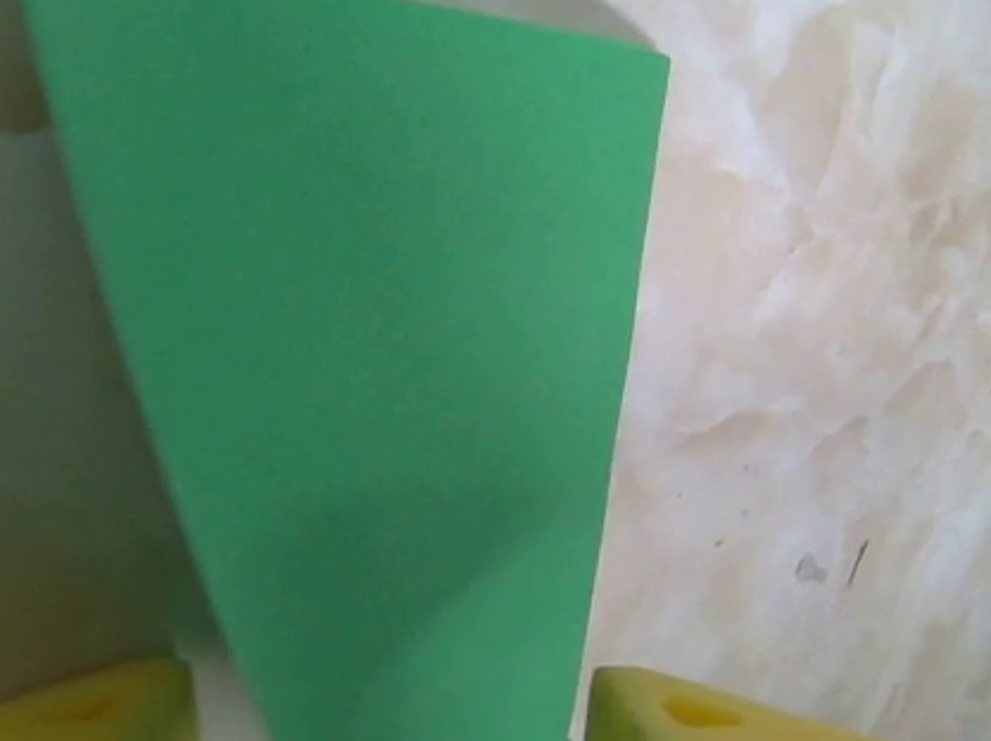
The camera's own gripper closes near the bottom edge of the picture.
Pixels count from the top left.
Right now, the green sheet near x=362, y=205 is 0.05 m from the gripper tips.
